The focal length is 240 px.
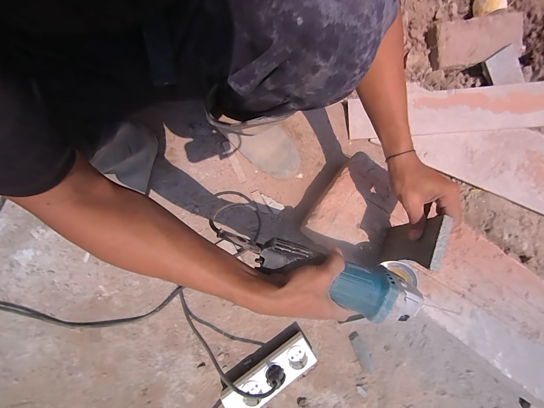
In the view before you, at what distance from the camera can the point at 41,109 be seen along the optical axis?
17.7 cm

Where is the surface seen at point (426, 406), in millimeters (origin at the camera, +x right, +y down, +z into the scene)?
(328, 430, 514)

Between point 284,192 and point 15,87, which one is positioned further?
point 284,192

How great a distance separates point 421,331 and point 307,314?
16.05 inches

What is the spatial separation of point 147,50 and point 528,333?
0.758m

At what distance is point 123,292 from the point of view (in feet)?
1.656

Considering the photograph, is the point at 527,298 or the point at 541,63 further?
the point at 541,63

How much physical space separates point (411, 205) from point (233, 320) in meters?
0.404

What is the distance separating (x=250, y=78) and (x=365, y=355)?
56.7 cm

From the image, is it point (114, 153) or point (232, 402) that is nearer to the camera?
point (114, 153)

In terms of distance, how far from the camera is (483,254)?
1.582ft

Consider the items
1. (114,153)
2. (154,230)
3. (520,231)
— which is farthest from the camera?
(520,231)

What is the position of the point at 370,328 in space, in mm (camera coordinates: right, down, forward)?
(218, 277, 539)

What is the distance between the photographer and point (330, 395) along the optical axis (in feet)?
1.652

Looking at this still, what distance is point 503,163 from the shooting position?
590 mm

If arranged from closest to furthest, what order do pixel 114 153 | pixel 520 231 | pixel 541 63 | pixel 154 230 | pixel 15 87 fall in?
pixel 15 87
pixel 154 230
pixel 114 153
pixel 520 231
pixel 541 63

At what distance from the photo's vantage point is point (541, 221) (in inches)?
23.30

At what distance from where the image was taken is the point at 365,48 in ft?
0.574

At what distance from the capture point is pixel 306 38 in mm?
155

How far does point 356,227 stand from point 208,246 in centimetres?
30.6

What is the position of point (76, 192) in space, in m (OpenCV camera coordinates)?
(-0.181, -0.010, 0.223)

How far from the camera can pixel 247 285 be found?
0.264 metres

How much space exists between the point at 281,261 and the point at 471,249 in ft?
1.362
